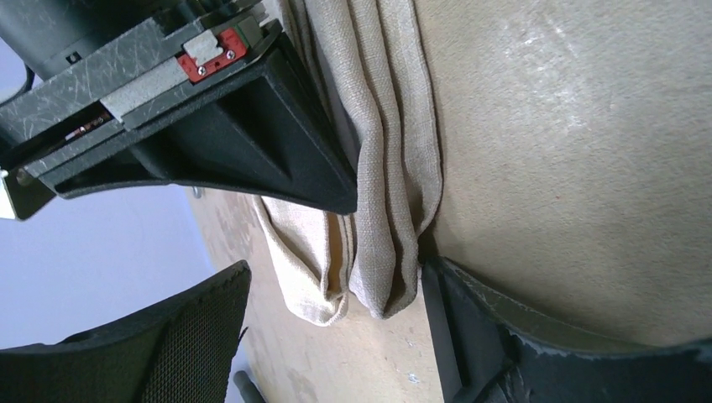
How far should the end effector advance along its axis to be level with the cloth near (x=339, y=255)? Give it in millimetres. 25
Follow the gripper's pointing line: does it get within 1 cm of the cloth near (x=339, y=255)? No.
